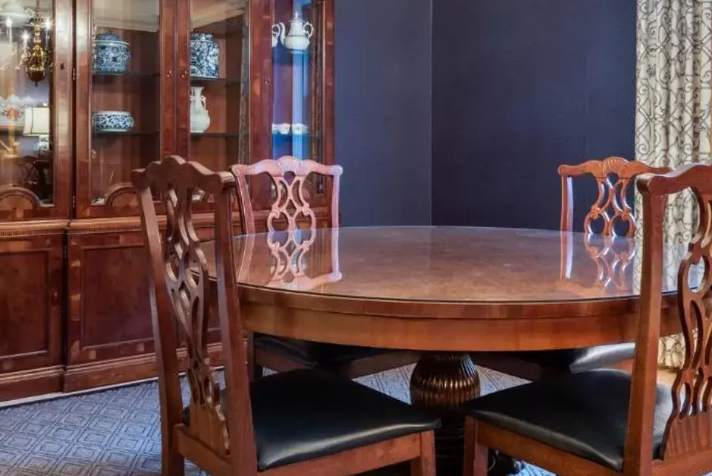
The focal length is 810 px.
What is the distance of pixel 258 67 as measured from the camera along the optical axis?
13.4 ft

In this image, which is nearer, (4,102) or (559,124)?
(4,102)

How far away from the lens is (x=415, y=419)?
1.73 m

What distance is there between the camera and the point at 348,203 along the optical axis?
4861 mm

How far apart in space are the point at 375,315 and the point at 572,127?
2.95 meters

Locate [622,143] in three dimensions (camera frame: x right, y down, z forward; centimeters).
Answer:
(134, -48, 391)

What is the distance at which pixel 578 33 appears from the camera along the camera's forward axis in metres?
4.13

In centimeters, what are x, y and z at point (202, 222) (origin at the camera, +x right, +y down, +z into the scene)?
(-72, -8, 398)

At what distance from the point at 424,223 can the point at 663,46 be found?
2.08m

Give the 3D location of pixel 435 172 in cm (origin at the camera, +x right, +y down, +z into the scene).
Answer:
(52, -42, 516)

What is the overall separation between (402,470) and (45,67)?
2475 mm

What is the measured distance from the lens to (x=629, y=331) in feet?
5.17

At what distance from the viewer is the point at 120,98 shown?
381cm

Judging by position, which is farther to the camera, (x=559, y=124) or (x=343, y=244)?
(x=559, y=124)

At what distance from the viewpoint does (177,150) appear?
3901 millimetres

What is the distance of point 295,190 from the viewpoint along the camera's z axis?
10.3ft

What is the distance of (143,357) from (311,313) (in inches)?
93.5

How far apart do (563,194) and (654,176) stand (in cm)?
166

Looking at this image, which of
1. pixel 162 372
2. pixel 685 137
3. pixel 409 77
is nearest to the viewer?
pixel 162 372

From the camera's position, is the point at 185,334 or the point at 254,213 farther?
the point at 254,213

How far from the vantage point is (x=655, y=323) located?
1440mm

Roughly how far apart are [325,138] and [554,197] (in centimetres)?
127

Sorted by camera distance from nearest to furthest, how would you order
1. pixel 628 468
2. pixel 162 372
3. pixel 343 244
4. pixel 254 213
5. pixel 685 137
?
1. pixel 628 468
2. pixel 162 372
3. pixel 343 244
4. pixel 685 137
5. pixel 254 213
